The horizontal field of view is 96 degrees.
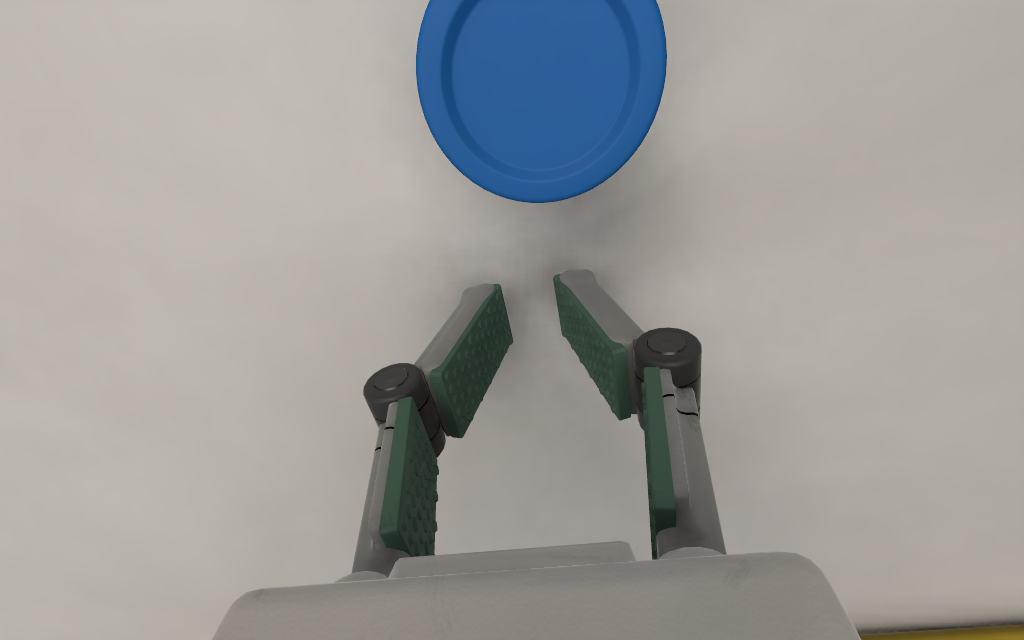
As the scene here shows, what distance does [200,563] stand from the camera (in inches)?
11.44

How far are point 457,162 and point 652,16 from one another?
0.045m

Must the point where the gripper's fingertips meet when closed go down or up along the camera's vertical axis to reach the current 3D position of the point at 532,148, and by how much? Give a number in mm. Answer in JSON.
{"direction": "up", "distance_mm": 36}

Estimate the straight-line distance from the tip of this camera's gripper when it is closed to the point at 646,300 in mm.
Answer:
52

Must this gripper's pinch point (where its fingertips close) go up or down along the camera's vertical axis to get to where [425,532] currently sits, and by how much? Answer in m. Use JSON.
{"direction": "down", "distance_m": 0.046}

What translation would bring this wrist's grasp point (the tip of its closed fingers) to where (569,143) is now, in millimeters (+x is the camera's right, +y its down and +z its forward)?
(5, -37, -61)

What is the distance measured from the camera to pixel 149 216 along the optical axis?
171 mm

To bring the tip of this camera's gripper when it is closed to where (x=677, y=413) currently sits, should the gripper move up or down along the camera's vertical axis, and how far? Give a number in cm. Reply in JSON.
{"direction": "down", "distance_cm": 2.0}

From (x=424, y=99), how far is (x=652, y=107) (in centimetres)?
4.5

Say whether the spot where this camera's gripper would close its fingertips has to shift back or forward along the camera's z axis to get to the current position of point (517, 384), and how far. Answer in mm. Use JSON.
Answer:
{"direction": "forward", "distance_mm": 48}

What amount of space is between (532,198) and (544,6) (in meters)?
0.035

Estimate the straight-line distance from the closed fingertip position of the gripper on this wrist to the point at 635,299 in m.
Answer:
0.048

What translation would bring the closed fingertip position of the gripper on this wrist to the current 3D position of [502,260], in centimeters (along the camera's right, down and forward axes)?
(-1.1, -2.3, 1.7)

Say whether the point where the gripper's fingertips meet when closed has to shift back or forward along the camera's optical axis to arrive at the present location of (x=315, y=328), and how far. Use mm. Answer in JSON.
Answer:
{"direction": "forward", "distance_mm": 36}

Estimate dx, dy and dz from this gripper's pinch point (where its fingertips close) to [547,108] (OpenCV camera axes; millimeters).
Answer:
(0, -43, -65)

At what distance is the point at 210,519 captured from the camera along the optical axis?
266mm

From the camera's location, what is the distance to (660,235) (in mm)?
167

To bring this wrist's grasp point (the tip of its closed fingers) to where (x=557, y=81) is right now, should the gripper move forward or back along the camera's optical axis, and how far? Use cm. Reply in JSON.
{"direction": "back", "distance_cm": 6.7}

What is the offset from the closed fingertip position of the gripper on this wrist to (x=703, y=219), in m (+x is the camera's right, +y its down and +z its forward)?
(0.061, -0.036, 0.005)

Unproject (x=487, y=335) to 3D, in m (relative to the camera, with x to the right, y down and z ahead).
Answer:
(-0.008, 0.005, 0.150)
